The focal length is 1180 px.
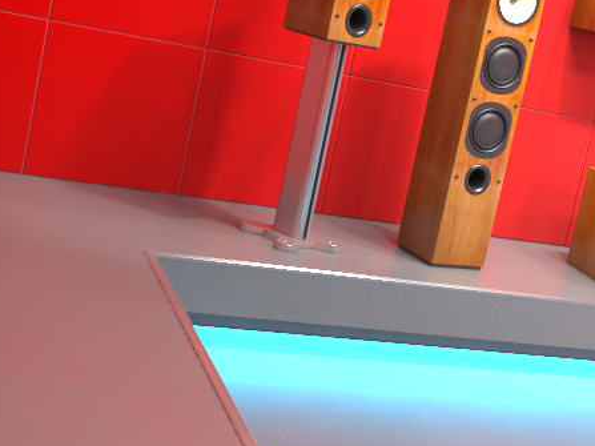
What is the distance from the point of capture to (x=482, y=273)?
3772 mm

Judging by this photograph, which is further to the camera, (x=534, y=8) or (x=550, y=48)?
(x=550, y=48)

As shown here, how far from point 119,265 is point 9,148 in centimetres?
97

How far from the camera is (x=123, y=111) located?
392cm

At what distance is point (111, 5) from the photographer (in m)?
3.82

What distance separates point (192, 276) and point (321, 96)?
0.69 m

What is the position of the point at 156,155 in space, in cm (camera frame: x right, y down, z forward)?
(-46, -23, 399)

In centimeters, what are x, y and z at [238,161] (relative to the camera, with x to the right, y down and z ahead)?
(-20, -21, 406)

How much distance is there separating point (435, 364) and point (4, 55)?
1640 millimetres

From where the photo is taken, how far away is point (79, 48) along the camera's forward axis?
12.6ft

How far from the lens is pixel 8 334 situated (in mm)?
2453

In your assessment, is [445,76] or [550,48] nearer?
[445,76]

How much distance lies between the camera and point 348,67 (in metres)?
4.07

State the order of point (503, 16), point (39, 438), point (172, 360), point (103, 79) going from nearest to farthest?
point (39, 438) < point (172, 360) < point (503, 16) < point (103, 79)

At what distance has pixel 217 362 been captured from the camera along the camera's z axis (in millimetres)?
3261

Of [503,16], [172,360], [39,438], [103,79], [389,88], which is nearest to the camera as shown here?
[39,438]

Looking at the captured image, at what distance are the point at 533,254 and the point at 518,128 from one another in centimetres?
48

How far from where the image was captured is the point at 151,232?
3.48 metres

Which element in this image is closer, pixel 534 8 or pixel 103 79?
pixel 534 8

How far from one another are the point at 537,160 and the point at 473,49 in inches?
34.9

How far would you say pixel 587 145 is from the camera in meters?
4.40

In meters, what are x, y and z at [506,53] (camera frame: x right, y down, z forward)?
(0.65, -0.53, 3.61)

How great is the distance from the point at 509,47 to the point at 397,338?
3.22 feet
